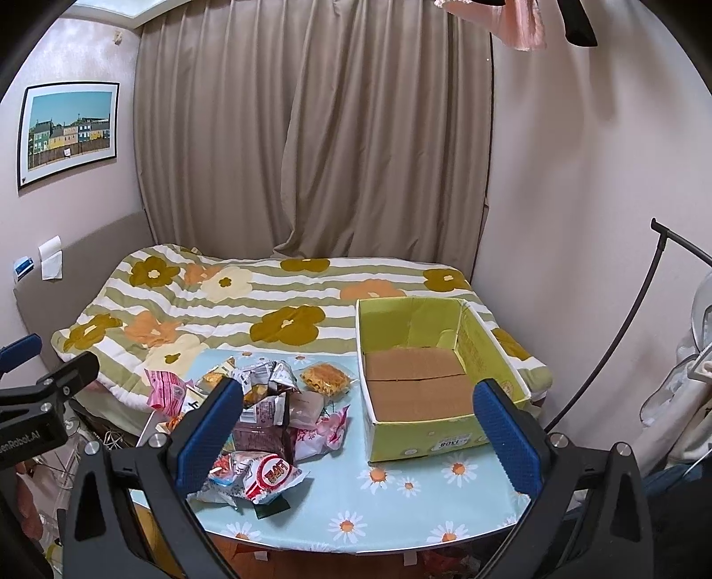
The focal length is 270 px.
**Quick check: how far is the yellow-green box @ (445, 427) from the table @ (401, 503)? A rough figure will do. Answer in a sentence.**
Between the yellow-green box @ (445, 427) and the table @ (401, 503), the distance is 15 cm.

**depth check: the table @ (401, 503) beyond the red-and-white packet @ (266, 477)? (Y/N)**
Y

**The yellow-green box @ (445, 427) vs the spot at pixel (406, 75), which is nearer the lens? Answer in a sentence.**
Of the spot at pixel (406, 75) and the yellow-green box @ (445, 427), the one nearer the lens is the yellow-green box @ (445, 427).

**Tell me if the spot at pixel (580, 282) is nearer to the camera than 30 cm. (Y/N)**
N

**depth from camera for the spot at pixel (228, 329)
A rough figure will do. Answer in a sentence.**
From where the picture was taken, the spot at pixel (228, 329) is about 100 cm away.

**The spot at pixel (361, 250) and the spot at pixel (551, 192): which of them is farther from the lens? Answer in a sentence.**
Ranking the spot at pixel (361, 250) and the spot at pixel (551, 192) by depth, the farther comes out as the spot at pixel (361, 250).

**please estimate depth for the spot at pixel (526, 245)
A rough figure will do. Answer in a sentence.**
The camera is separated from the spot at pixel (526, 245) by 115 cm.

**Give the depth of the spot at pixel (348, 486) relative to the camera. A rough figure will do. Answer in a sentence.**
From the viewpoint of this photo, the spot at pixel (348, 486) is 37 cm away.

